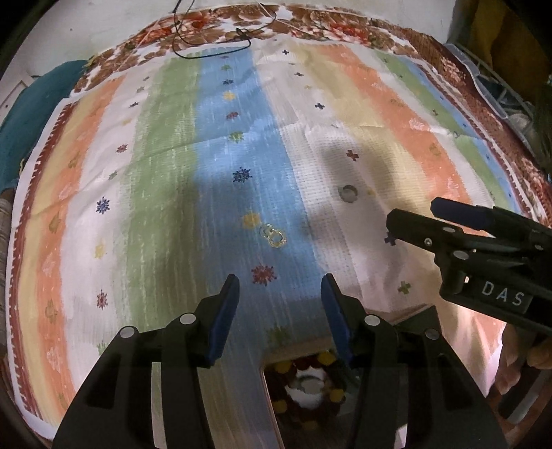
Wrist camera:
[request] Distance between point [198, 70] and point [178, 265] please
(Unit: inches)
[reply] Just about 15.6 in.
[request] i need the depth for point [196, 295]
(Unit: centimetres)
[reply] Roughly 17.8 cm from the viewpoint.
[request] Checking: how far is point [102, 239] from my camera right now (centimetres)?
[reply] Somewhere near 18.7 cm.
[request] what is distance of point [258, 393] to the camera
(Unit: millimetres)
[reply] Its depth is about 146 mm.
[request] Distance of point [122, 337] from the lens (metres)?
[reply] 0.060 m or so.
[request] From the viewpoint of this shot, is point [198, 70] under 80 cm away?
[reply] yep
